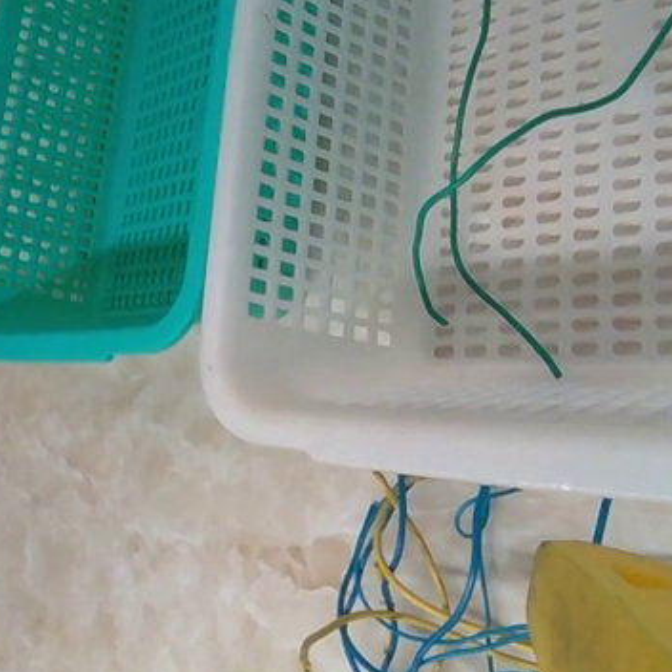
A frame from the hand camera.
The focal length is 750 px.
> Should the end effector go left or right so it's aligned with the white basket near 671,233? Tell me briefly.
Going by the photo, right.
> How far does the hand need to go straight ahead to be even with the white basket near 671,233? Tell me briefly.
Still 196 mm.
